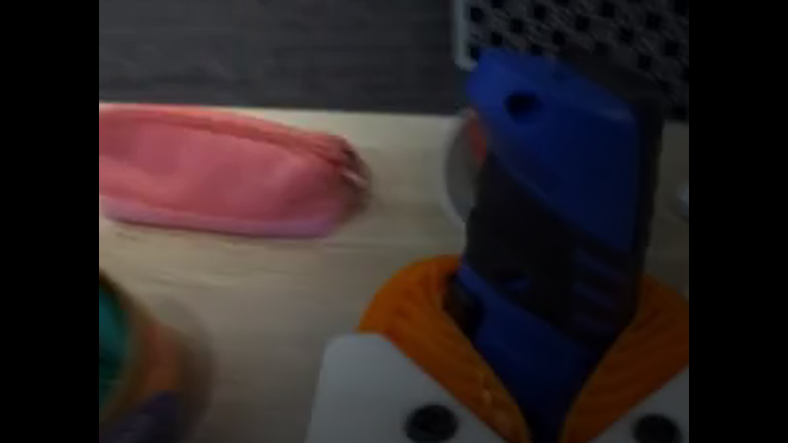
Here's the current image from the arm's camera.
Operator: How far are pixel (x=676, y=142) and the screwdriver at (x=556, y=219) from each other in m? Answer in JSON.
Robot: {"result_m": 0.51}
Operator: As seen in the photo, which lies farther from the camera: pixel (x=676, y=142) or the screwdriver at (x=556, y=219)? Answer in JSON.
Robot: {"result": "pixel (x=676, y=142)"}
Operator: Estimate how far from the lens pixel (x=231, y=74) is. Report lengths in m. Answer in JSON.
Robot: {"result_m": 2.01}
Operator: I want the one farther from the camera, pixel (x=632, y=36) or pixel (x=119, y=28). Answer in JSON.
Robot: {"result": "pixel (x=119, y=28)"}
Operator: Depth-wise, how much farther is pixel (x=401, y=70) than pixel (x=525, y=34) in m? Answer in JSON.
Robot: {"result_m": 0.32}
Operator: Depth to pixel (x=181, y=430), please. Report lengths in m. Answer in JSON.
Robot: {"result_m": 0.58}
